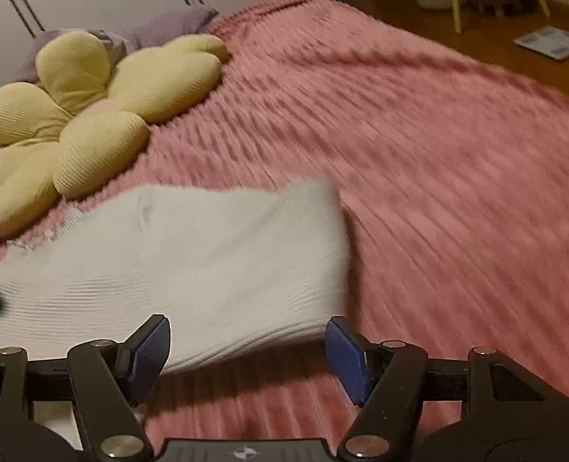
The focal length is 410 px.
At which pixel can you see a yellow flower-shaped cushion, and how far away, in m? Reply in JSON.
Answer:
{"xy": [84, 127], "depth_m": 0.528}

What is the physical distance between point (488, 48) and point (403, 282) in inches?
65.88

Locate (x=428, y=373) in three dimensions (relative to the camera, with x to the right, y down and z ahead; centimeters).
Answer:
(3.3, 3.2, 8.7)

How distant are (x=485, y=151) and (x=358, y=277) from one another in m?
0.128

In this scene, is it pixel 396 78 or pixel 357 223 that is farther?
pixel 396 78

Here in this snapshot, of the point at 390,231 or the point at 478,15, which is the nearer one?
the point at 390,231

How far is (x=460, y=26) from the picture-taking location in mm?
1645

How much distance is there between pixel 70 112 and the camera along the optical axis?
0.716 m

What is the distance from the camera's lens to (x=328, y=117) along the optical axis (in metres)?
0.369

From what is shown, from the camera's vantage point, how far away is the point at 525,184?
0.721 ft

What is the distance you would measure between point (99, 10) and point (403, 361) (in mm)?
2255

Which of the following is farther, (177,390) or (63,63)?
(63,63)

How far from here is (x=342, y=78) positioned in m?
0.423

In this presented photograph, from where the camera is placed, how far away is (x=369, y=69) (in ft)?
1.359

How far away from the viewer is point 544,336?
150 mm

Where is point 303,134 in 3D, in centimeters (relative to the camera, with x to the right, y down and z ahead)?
(1.8, -8.7, 37.0)

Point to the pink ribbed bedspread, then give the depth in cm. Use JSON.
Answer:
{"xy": [463, 161], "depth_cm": 25.8}

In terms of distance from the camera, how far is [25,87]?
2.266ft

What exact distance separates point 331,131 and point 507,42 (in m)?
1.582

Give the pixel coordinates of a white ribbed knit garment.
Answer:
[196,262]
